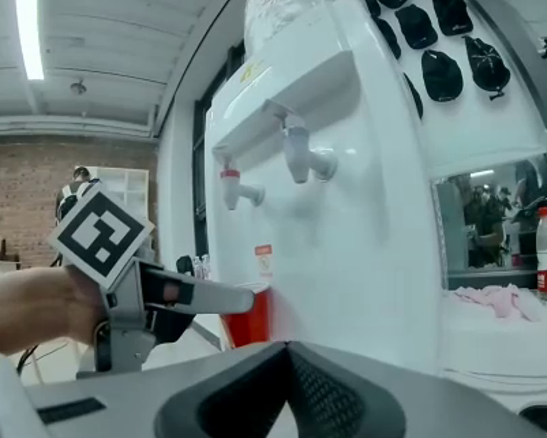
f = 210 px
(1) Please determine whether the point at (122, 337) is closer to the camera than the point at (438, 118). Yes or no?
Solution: Yes.
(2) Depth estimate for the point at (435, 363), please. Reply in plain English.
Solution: 0.096 m, roughly.
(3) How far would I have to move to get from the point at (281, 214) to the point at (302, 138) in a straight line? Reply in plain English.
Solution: 0.102 m or so.
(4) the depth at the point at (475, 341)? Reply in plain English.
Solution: 0.242 m from the camera.
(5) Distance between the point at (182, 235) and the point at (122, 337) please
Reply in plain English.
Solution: roughly 2.194 m
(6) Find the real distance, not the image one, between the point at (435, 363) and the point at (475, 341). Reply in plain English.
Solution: Roughly 0.333 m.
